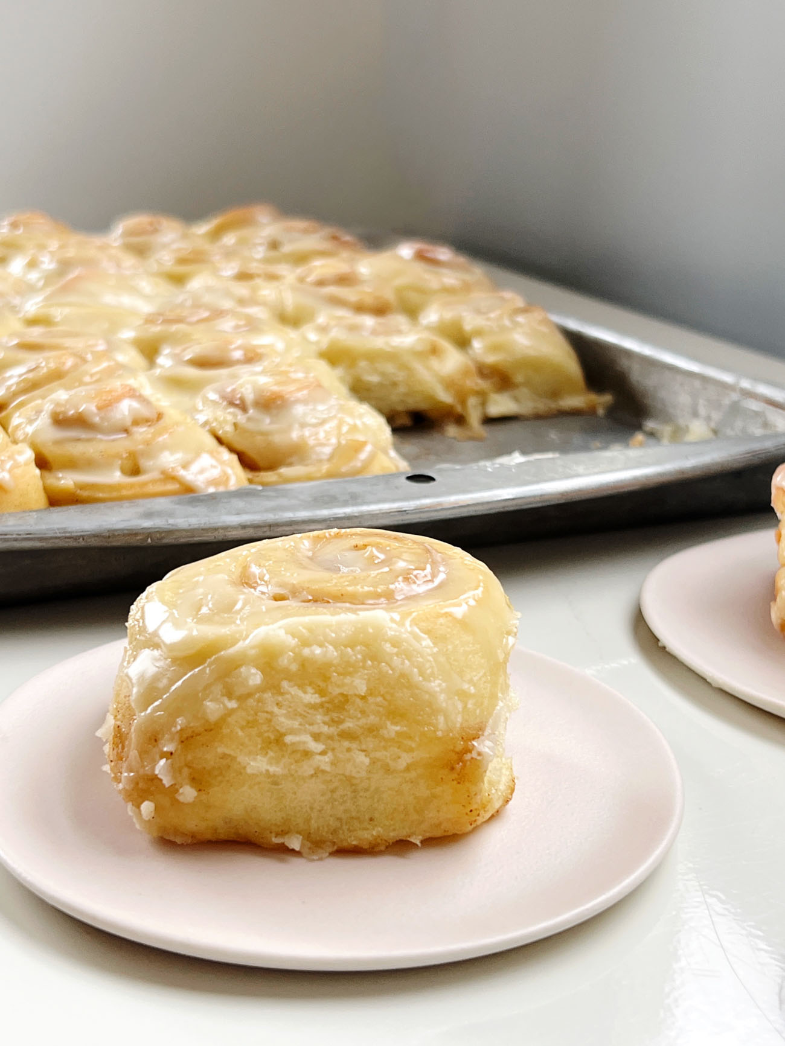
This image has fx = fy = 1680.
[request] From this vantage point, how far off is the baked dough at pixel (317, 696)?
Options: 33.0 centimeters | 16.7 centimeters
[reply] 33.0 centimeters
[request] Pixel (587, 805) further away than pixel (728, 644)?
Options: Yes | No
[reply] No
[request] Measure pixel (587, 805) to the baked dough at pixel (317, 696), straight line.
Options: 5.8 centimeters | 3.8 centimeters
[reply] 5.8 centimeters
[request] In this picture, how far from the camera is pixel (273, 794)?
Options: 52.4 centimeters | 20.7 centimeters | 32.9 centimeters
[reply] 32.9 centimeters
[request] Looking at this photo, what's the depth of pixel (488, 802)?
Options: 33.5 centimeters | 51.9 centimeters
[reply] 33.5 centimeters
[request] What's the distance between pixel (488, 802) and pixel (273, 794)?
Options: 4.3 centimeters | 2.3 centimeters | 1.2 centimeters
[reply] 4.3 centimeters
